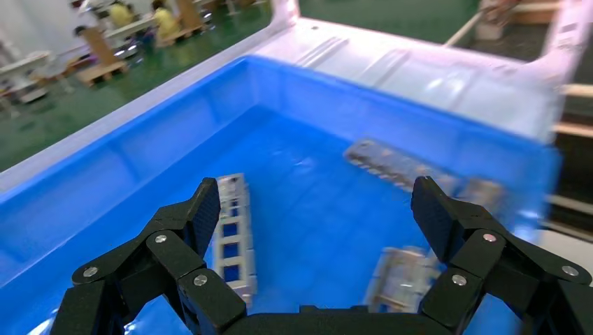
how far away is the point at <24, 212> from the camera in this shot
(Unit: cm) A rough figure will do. about 29 cm
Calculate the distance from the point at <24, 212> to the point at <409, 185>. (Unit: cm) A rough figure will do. about 38 cm
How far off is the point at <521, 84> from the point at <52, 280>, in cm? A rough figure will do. about 68 cm
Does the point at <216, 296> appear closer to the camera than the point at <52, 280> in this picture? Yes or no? yes
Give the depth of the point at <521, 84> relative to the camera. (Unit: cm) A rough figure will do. about 49 cm
